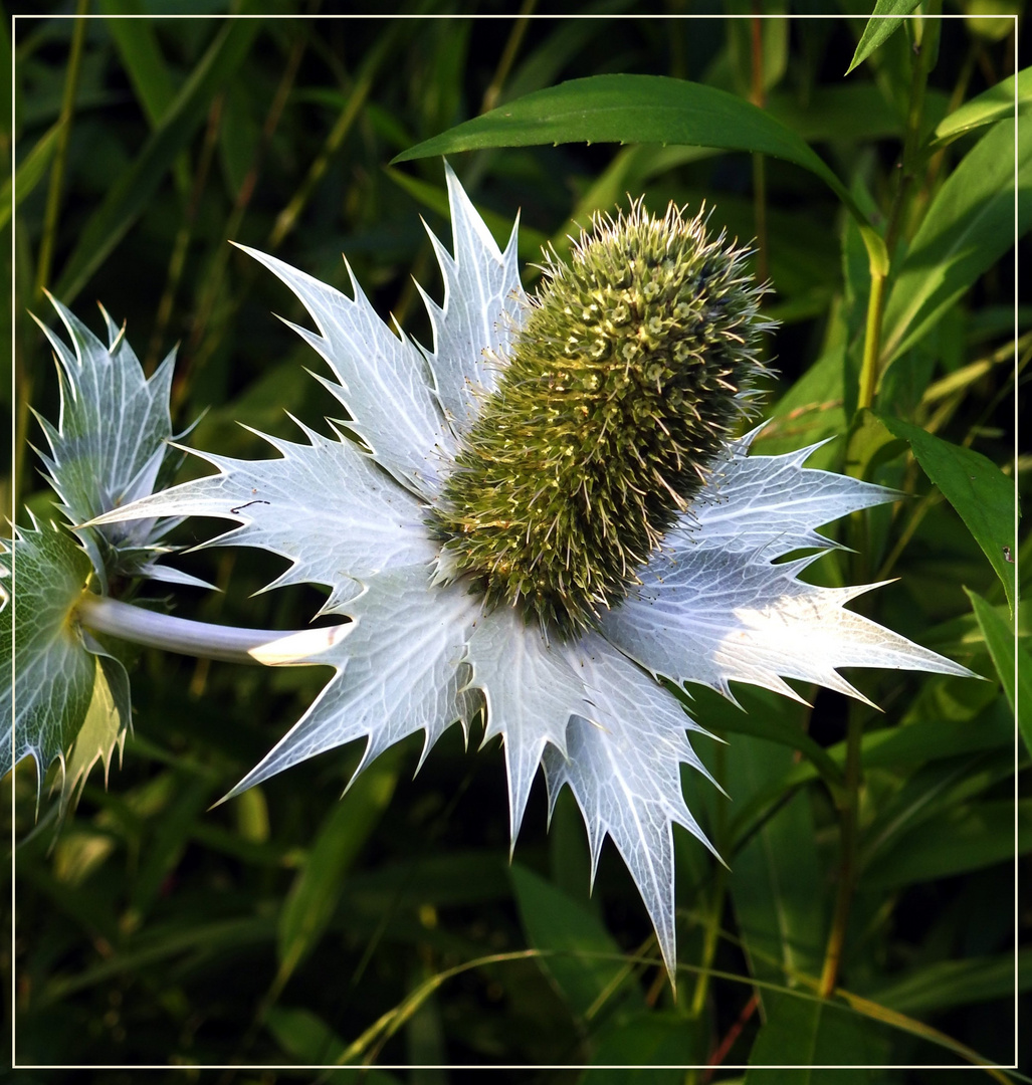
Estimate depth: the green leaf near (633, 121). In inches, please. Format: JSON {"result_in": 5.1}
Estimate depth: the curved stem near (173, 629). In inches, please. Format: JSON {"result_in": 5.1}
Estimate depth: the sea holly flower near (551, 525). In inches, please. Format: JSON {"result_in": 5.3}
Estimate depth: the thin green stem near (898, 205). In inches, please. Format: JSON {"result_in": 5.5}
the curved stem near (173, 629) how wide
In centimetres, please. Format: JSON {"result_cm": 0.3}
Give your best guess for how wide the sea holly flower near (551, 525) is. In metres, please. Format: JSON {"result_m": 0.068}
